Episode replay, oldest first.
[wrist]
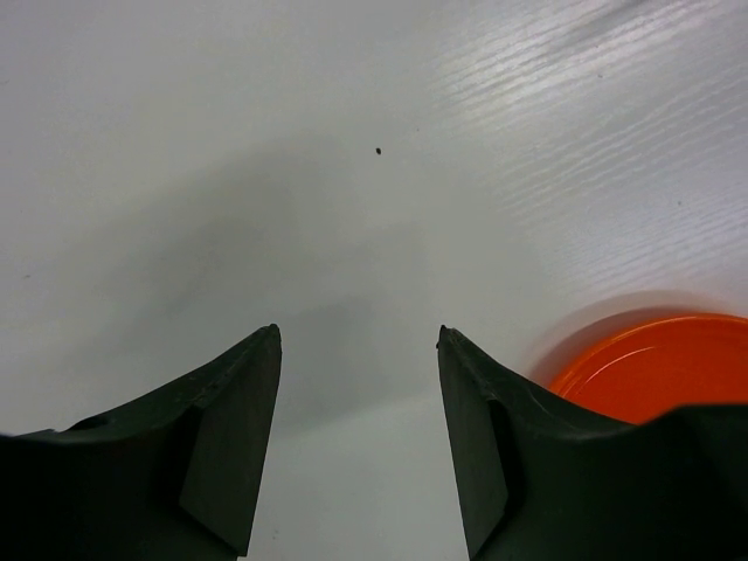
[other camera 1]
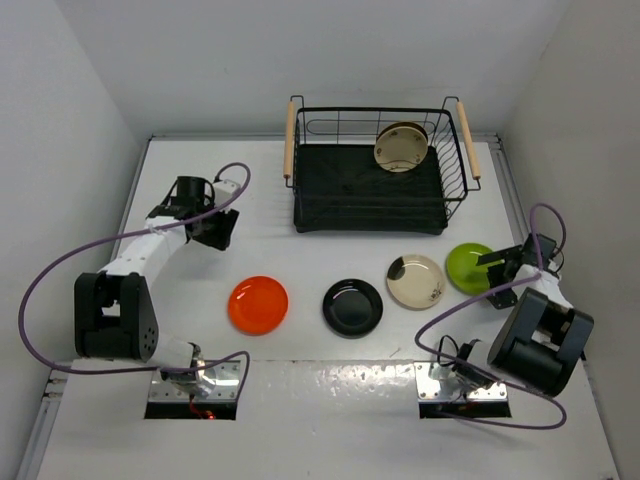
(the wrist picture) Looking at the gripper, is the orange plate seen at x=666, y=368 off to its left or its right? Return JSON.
{"estimate": "right"}
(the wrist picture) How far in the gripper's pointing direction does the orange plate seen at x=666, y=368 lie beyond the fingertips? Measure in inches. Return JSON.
{"estimate_in": 1.2}
